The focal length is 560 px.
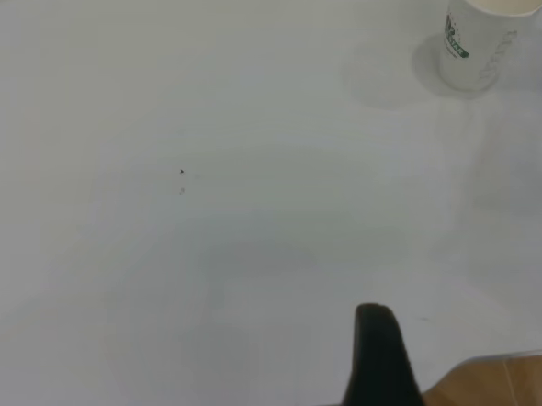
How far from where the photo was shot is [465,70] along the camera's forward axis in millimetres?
561

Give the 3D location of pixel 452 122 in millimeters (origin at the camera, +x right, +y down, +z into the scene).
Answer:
(186, -82, 577)

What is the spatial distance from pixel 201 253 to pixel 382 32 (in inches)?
12.72

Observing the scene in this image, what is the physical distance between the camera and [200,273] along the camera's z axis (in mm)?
516

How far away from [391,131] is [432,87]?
0.234ft

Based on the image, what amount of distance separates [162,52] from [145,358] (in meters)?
0.338

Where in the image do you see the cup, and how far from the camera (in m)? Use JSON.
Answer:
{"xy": [487, 35], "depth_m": 0.501}

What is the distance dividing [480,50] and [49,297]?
45.4 centimetres

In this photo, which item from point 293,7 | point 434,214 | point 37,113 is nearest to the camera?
point 434,214

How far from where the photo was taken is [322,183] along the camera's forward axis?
1.813 feet

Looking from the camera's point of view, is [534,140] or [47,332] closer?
[47,332]

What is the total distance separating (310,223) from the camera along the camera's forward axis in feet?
1.749

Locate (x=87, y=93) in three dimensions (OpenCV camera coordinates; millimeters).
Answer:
(-196, -118, 615)

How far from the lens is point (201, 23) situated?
65.3cm

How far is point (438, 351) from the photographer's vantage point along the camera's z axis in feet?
1.555

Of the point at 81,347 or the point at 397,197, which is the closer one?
the point at 81,347

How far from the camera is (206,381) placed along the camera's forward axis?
1.549 feet

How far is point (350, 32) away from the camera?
0.637m
